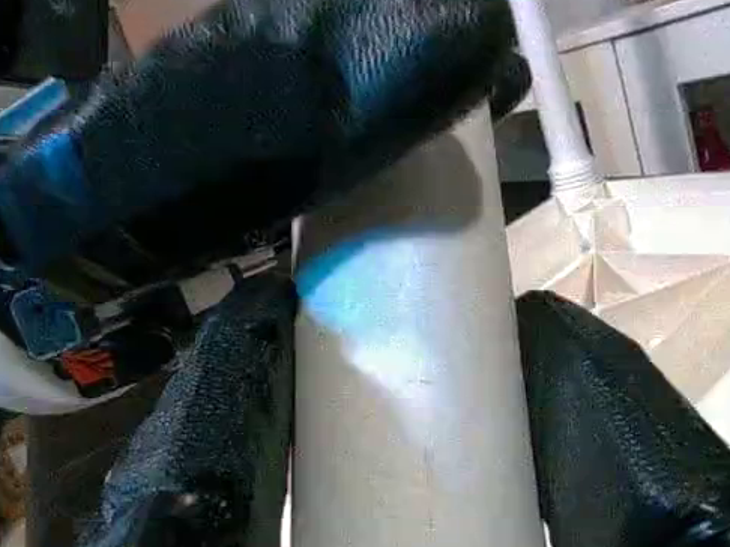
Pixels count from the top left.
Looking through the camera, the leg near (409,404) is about 84 mm away.
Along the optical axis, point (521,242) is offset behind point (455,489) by 459 mm.
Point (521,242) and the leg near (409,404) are 479 mm apart.
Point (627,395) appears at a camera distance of 74 mm.
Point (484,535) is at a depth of 82 mm.
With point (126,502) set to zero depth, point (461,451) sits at 22 mm.
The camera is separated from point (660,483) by 65 mm.
